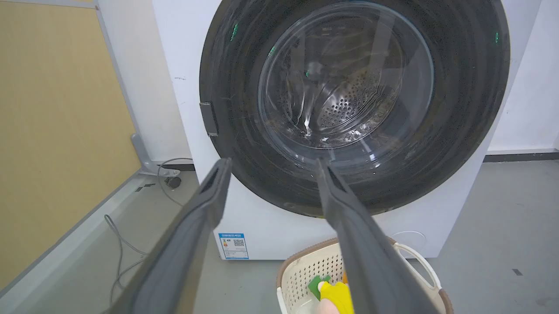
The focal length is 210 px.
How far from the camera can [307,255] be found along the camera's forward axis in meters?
0.49

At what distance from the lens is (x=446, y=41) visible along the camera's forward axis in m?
0.30

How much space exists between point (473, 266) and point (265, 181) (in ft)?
2.12

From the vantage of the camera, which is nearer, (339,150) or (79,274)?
(339,150)

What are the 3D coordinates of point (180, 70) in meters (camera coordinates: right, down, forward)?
(-0.169, -0.143, 0.371)

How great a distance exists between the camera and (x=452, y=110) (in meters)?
0.34

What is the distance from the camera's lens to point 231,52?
12.97 inches

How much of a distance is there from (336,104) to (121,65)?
0.94 metres

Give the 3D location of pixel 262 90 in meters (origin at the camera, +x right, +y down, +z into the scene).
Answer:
(-0.026, -0.115, 0.398)

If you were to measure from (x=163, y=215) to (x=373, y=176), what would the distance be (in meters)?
0.82

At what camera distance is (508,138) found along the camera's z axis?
0.92 metres

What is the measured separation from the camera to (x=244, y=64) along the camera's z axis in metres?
0.35

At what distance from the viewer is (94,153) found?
2.642ft

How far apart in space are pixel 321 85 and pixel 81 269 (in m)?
0.93

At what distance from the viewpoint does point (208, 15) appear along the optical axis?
0.33m

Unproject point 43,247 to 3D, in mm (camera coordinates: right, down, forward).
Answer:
(-735, 304, 628)

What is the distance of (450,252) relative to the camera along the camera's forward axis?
611 mm

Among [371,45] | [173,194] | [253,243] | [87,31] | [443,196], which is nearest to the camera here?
[371,45]

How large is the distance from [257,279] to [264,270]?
3.2cm

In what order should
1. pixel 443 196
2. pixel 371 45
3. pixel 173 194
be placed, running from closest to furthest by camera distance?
pixel 371 45 → pixel 443 196 → pixel 173 194

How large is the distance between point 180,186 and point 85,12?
0.77 metres

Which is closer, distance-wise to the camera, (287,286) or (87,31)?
(287,286)

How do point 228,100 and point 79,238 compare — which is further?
point 79,238
